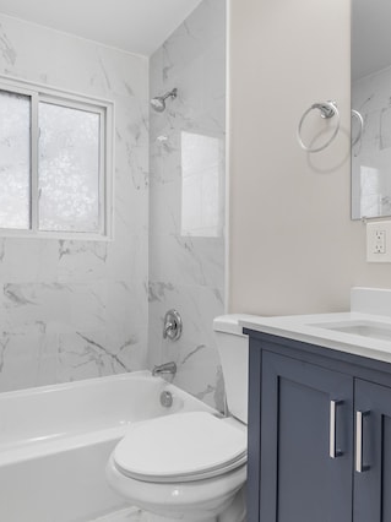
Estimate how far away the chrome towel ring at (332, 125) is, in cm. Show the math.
Opposite edges: (318, 102), (317, 152)
True span ≈ 18.7 cm
Apparent span = √((318 − 317)² + (152 − 102)²) = 50 px
Focal length ≈ 370 px
Depth = focal length × true span / apparent span = 370 × 18.7 / 50 = 138.4 cm
